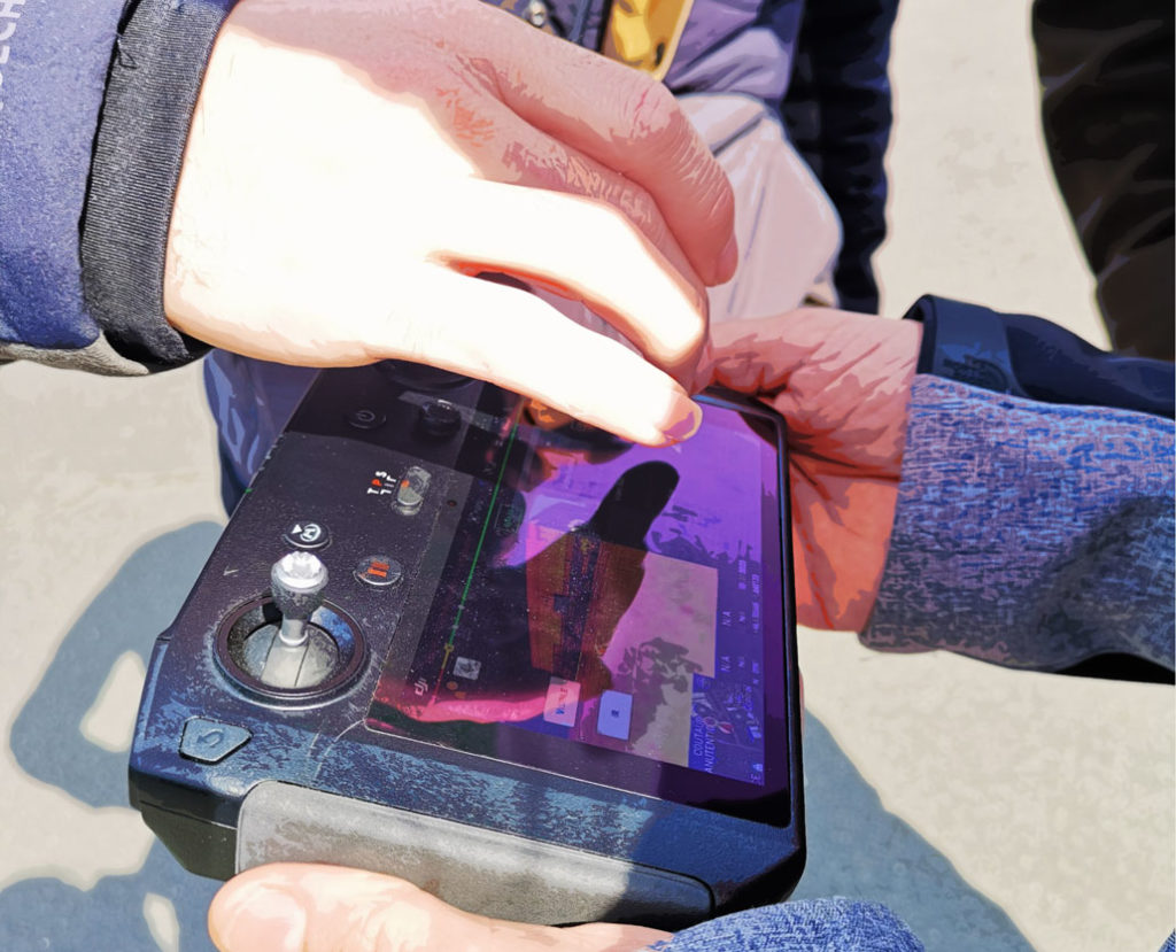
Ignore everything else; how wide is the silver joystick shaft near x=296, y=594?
8 mm
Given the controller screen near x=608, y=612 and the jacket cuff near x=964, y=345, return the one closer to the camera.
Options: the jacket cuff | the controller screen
the controller screen
